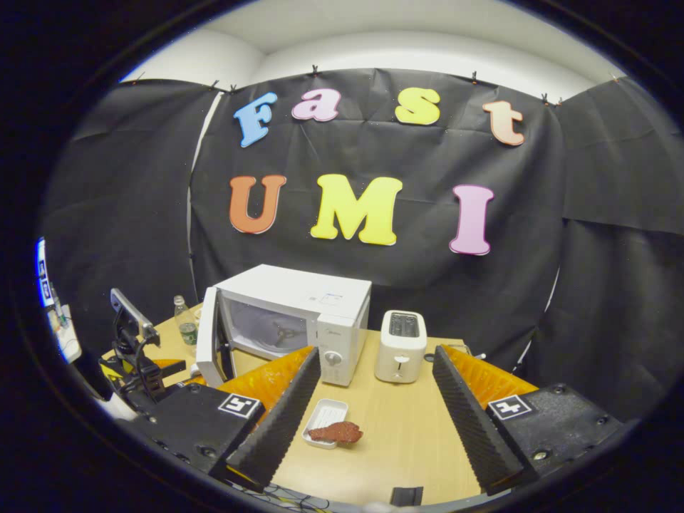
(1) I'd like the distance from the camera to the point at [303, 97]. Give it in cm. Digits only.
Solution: 87.5
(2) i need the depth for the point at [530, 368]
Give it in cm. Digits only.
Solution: 65.6
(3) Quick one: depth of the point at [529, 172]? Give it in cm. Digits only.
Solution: 64.8
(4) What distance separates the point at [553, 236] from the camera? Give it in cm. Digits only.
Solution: 64.2
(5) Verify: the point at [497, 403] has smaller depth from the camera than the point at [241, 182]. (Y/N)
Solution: Y
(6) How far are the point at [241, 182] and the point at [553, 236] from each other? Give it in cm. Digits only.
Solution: 149.7
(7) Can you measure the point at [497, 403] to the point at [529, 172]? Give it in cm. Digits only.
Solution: 105.4
